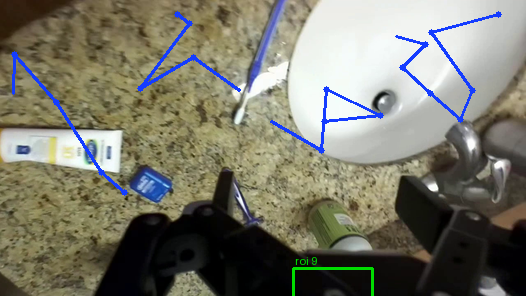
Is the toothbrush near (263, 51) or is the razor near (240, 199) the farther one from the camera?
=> the razor
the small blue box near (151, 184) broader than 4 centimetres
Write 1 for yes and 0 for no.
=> 1
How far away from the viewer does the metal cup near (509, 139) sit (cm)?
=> 48.3 centimetres
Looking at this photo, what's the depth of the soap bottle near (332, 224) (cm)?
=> 47.5 centimetres
